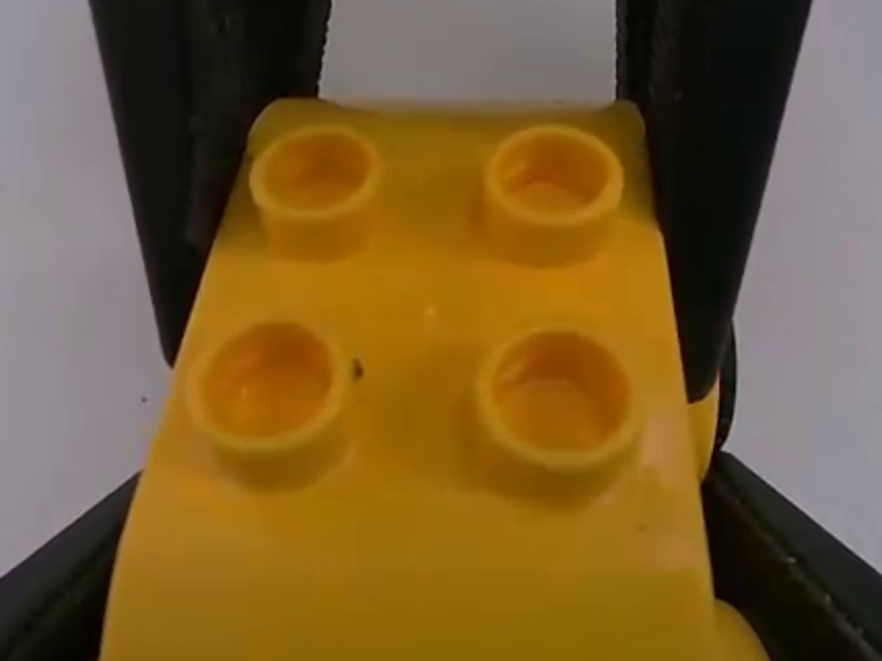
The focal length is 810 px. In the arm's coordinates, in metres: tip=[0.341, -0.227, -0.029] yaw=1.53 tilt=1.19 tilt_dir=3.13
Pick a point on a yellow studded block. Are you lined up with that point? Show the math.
Yellow studded block: at (435, 587)
Where the gripper would land if it went straight down: (436, 505)
Error right in the image ~ 0.002 m
Error up in the image ~ -0.020 m
Image right, in the arm's axes = (cos(yaw), sin(yaw)) = (cos(1.53), sin(1.53)) = (0.041, 0.999)
Image up, in the arm's axes = (-sin(yaw), cos(yaw)) = (-0.999, 0.041)
Move = error right * image right + error up * image up = 0.002 * (0.041, 0.999) + (-0.020) * (-0.999, 0.041) = (0.020, 0.001) m
New position = tip + move = (0.341, -0.227) + (0.020, 0.001) = (0.361, -0.226) m
Distance to move = sqrt(0.020**2 + 0.001**2) = 0.02002 m
Lined up (within 0.02 m)? 0.02002 >= 0.02, so no
